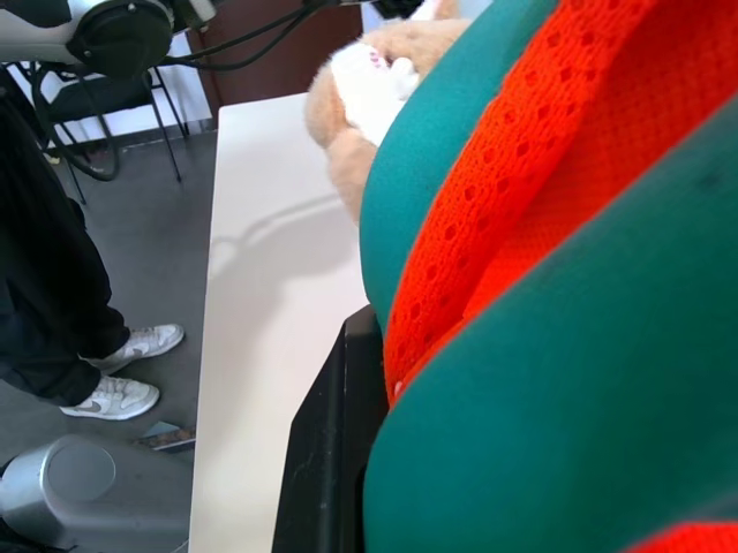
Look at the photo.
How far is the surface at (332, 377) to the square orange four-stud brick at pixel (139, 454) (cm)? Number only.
no square orange four-stud brick visible

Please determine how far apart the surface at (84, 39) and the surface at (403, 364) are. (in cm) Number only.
31.8

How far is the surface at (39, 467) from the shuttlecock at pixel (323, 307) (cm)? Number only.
not in the image

